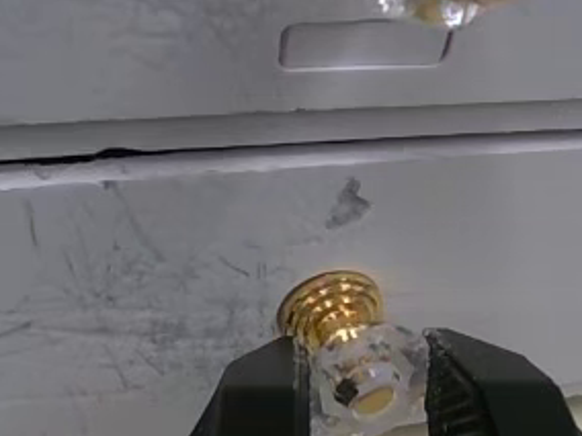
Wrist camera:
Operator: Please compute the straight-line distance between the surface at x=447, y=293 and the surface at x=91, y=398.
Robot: 2.0 inches
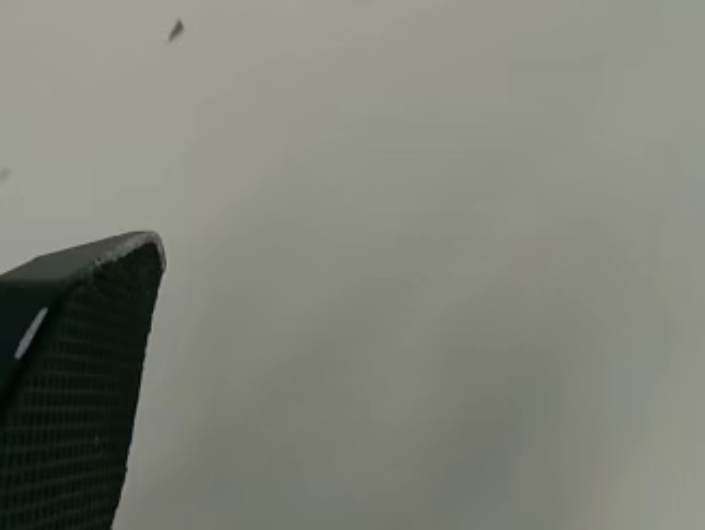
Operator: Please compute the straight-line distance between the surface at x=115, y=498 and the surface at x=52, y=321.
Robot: 0.9 inches
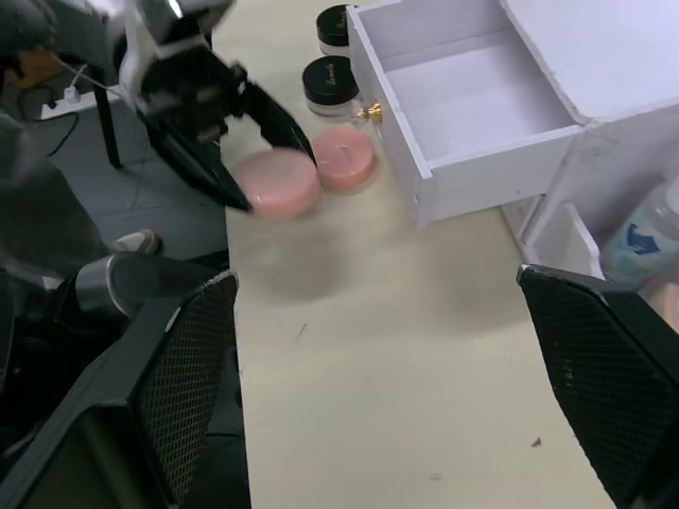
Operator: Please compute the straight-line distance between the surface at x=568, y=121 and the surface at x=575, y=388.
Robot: 8.4 inches
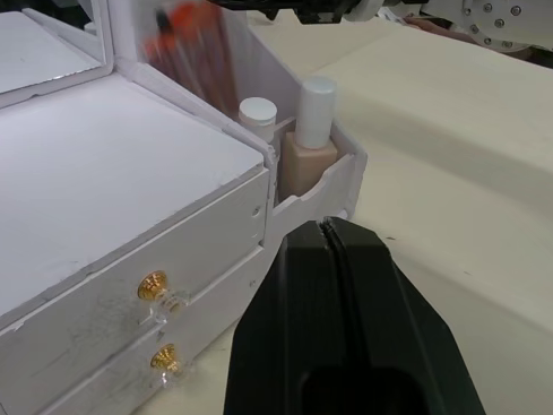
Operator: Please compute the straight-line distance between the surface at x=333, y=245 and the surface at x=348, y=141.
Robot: 9.9 inches
